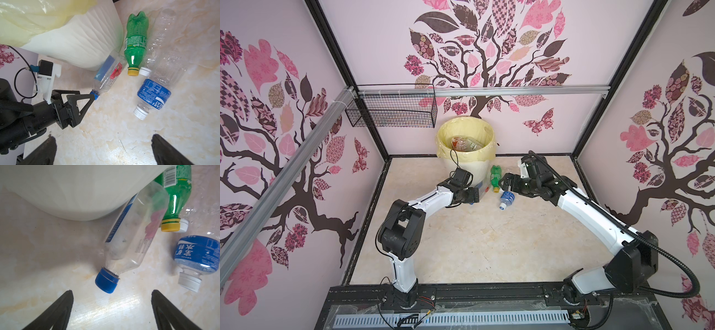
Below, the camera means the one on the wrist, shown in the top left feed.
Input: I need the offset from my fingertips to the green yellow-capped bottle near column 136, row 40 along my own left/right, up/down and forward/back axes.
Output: right: 8.8 centimeters, then up: 6.7 centimeters, then forward: 21.8 centimeters
